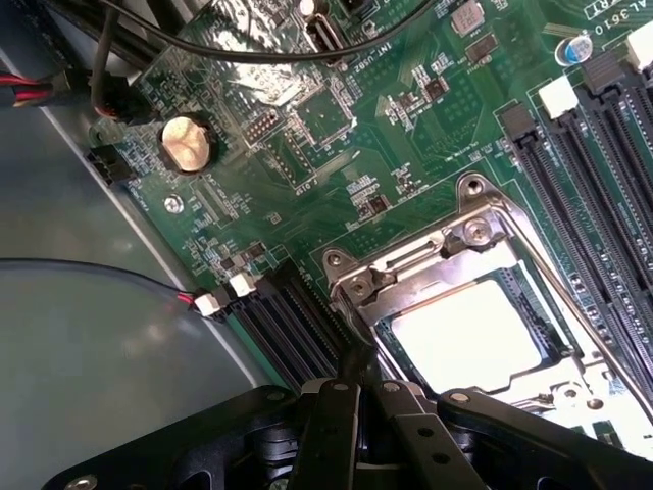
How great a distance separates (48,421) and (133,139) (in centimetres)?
10.4

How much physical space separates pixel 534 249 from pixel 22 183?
0.17 m

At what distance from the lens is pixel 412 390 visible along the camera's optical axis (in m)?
0.11

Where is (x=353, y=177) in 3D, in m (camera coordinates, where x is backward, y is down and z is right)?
(-0.141, -0.025, 0.010)

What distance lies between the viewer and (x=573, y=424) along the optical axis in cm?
15.4

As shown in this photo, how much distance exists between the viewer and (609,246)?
12.2 cm

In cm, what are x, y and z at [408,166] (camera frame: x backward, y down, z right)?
(-13.4, -2.8, 2.8)

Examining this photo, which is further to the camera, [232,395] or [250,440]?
[232,395]

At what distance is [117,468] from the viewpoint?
7.5 cm

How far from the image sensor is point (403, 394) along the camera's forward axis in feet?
0.35

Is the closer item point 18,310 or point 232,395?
point 18,310

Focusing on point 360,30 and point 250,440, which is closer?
point 250,440

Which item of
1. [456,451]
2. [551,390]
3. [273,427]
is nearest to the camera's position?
[456,451]

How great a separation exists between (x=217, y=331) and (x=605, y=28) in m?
0.17

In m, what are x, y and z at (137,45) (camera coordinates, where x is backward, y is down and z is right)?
(-0.153, -0.078, -0.072)

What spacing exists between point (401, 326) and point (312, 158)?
0.227 ft

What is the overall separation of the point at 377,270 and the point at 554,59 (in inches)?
3.30

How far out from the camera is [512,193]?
0.420 ft

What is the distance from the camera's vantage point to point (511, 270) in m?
0.13

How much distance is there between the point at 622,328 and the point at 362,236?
0.09 m

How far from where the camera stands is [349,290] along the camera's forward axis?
0.15 meters

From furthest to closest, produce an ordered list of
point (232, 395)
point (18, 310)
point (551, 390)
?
point (232, 395) → point (551, 390) → point (18, 310)

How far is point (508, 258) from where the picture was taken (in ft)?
0.42
